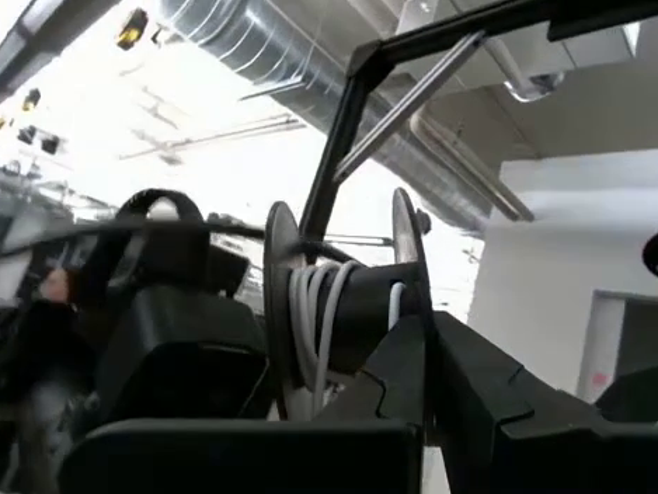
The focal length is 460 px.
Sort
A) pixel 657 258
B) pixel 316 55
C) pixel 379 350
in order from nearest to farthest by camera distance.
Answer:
pixel 379 350 < pixel 657 258 < pixel 316 55

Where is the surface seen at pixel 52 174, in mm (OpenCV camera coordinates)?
(-3125, -822, 5545)

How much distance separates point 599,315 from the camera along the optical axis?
3.17 m

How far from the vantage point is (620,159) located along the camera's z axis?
128.42 inches

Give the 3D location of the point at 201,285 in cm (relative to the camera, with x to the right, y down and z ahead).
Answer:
(-5.9, 1.8, 22.1)

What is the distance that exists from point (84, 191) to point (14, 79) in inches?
109.21

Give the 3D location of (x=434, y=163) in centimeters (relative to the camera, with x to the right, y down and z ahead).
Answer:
(88.2, -69.4, 372.2)

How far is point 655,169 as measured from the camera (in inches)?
120.71

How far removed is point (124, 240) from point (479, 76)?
2181 millimetres

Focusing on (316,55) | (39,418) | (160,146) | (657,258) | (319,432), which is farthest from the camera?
(160,146)

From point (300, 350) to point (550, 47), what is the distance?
205.9 centimetres

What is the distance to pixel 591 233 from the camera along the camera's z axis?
328.6 cm

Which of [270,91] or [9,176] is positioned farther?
[9,176]

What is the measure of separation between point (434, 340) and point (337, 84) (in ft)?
10.29

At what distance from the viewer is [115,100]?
4.77 meters

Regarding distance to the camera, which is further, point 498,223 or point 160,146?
point 160,146

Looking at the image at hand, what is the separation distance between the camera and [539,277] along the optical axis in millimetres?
3484

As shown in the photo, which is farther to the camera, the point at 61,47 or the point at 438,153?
the point at 438,153

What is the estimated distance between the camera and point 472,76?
2.10 metres

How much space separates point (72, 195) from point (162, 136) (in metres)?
1.39

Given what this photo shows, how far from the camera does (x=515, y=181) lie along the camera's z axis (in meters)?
3.84

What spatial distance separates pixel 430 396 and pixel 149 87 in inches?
189.04

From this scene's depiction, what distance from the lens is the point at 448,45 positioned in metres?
0.65
